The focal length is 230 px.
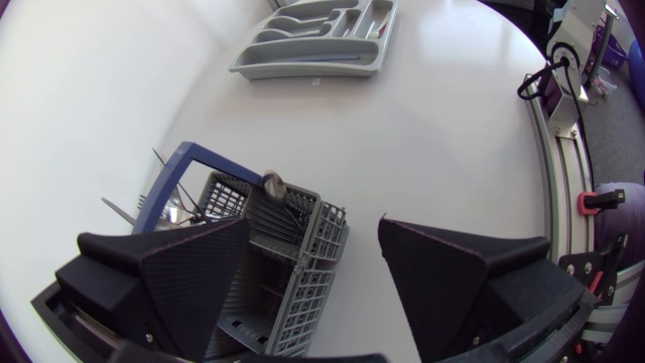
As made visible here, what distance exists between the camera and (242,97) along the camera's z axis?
51.3 cm

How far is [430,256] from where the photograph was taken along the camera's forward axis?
0.204ft

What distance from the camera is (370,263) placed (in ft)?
0.831

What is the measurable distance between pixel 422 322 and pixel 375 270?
0.203 m

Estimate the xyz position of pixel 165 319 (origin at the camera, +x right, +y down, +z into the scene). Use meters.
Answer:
(-0.039, 0.041, 0.041)

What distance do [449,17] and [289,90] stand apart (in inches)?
16.48

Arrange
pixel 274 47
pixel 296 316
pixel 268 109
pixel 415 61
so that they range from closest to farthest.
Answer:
pixel 296 316 < pixel 415 61 < pixel 268 109 < pixel 274 47

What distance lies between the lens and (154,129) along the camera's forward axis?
582 mm

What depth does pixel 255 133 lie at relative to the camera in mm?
433

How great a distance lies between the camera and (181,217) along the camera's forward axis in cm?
21.3

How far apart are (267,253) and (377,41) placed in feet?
1.283

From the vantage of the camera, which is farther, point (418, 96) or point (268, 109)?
point (268, 109)

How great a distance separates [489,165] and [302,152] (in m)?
0.283

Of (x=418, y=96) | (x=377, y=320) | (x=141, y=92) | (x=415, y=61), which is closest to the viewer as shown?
(x=377, y=320)

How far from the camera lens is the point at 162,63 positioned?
56.9 cm

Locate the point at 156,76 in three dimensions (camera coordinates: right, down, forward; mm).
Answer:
(-494, -279, 561)

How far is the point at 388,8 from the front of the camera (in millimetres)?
444

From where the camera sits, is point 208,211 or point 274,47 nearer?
point 208,211

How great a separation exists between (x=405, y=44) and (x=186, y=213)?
0.469 m

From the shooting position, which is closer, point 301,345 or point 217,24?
point 301,345

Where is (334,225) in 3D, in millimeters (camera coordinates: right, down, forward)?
(21, 59, 217)

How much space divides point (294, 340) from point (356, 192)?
20.1 cm

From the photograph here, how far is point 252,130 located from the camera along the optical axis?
44.1 centimetres
